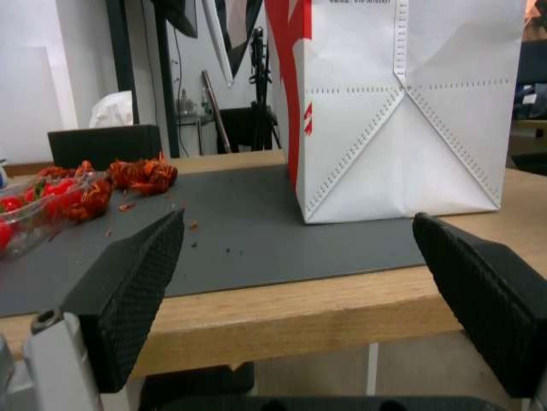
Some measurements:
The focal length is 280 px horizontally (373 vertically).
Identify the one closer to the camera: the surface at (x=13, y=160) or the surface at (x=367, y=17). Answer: surface at (x=367, y=17)
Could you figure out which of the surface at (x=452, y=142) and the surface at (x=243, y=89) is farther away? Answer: surface at (x=243, y=89)
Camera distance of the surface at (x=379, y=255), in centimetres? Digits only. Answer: 21.7
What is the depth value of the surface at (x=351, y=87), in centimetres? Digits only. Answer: 25.5
